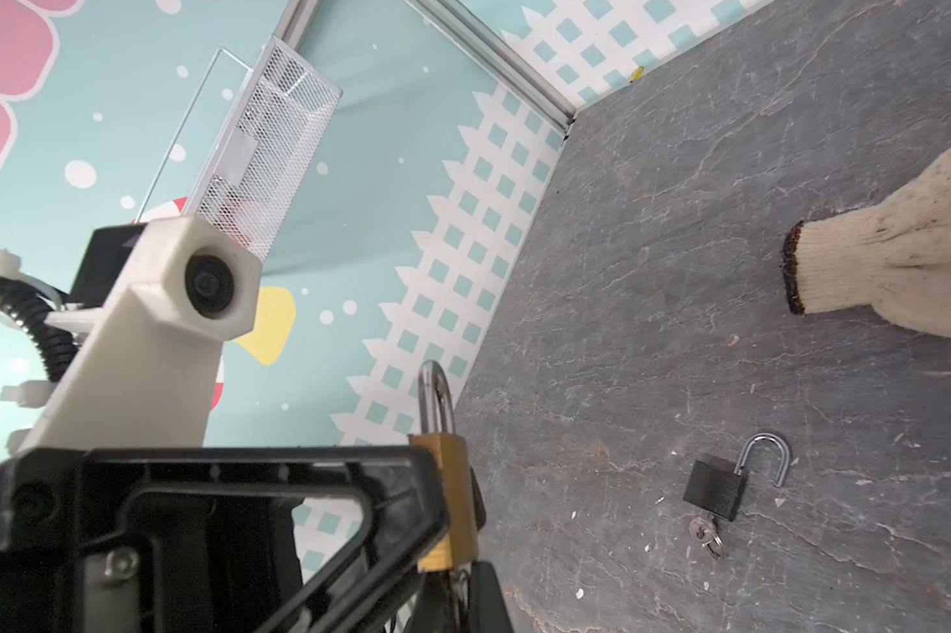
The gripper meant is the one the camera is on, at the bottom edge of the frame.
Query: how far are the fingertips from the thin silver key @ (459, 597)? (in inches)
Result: about 0.5 inches
